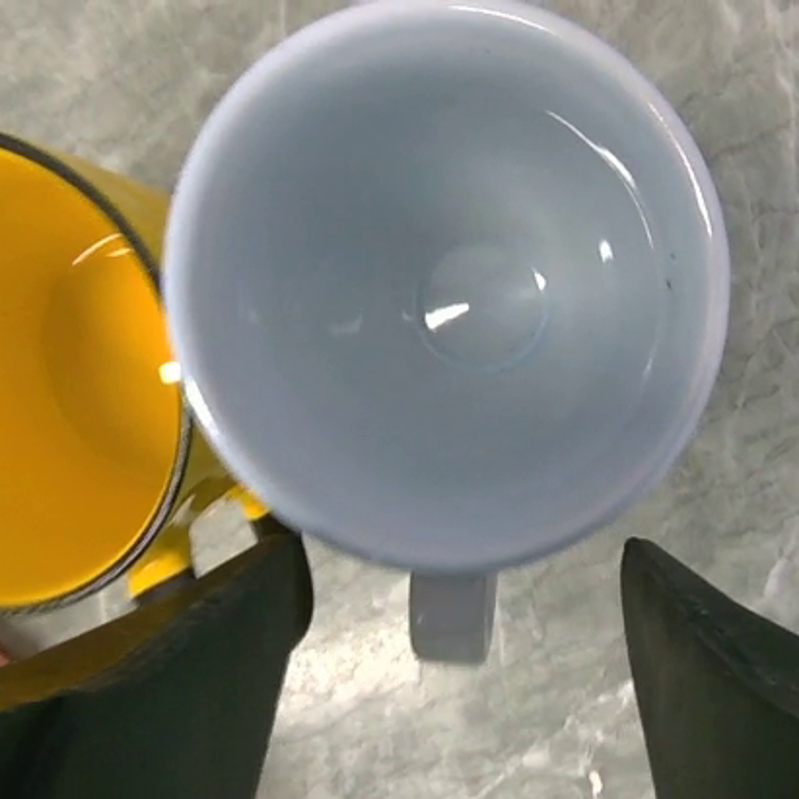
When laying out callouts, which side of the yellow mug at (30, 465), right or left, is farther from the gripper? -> Left
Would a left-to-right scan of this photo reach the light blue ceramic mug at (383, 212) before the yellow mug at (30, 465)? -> No
